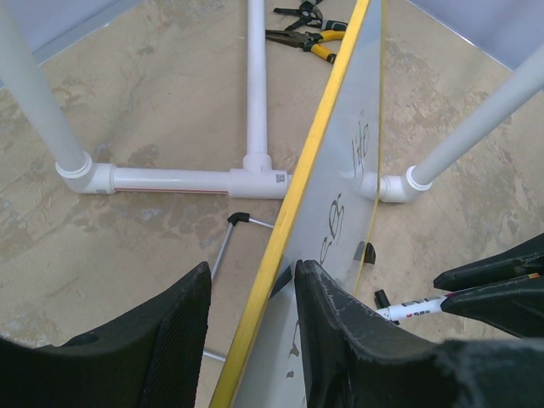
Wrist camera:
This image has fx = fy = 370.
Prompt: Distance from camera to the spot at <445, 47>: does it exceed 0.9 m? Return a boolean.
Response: False

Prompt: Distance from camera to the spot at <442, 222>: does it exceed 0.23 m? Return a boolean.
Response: True

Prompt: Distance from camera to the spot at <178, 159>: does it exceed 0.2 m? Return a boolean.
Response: True

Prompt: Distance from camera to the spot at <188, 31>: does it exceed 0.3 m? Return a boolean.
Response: True

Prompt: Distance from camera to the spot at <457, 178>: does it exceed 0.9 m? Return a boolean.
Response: False

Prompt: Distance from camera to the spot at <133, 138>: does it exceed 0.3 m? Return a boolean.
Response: True

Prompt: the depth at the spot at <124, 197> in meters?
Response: Approximately 0.41 m.

